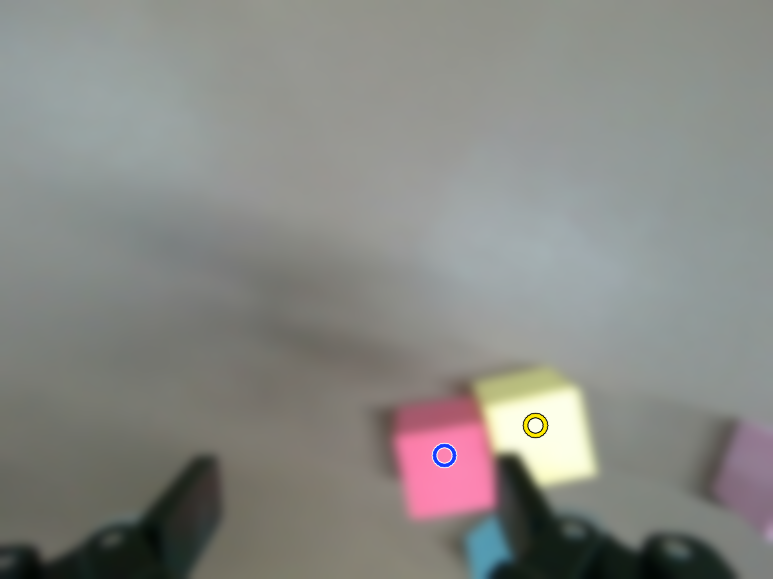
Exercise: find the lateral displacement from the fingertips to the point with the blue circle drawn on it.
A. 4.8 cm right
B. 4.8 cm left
A
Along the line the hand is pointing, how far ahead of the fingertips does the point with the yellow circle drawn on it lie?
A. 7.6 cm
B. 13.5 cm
B
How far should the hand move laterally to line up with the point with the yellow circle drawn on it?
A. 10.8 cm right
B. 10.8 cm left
A
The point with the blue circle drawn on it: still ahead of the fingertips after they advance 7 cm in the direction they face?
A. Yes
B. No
A
